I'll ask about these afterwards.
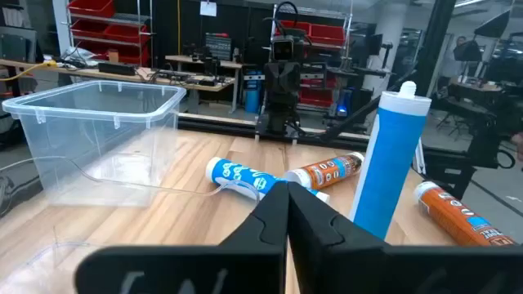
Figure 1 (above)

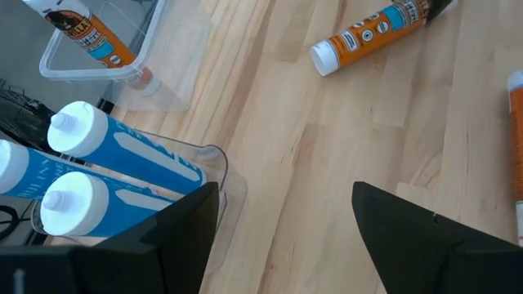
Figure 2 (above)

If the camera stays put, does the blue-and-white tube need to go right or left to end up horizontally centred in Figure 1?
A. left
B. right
A. left
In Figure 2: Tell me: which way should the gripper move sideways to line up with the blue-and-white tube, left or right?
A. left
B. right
A. left
